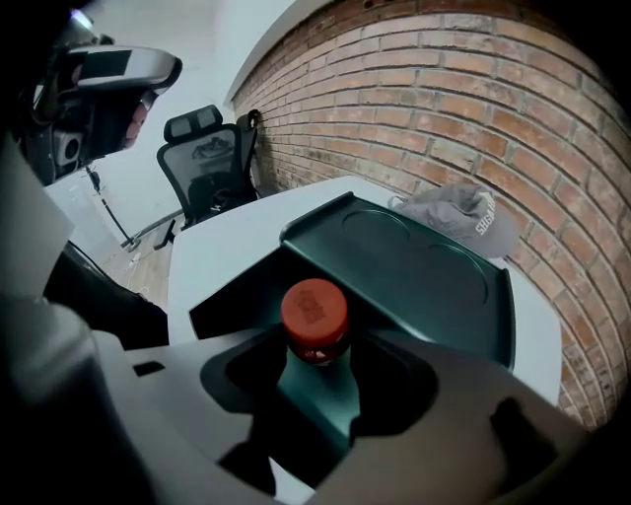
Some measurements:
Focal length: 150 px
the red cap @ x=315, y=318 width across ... 4 cm.
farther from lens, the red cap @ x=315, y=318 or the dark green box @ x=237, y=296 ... The dark green box.
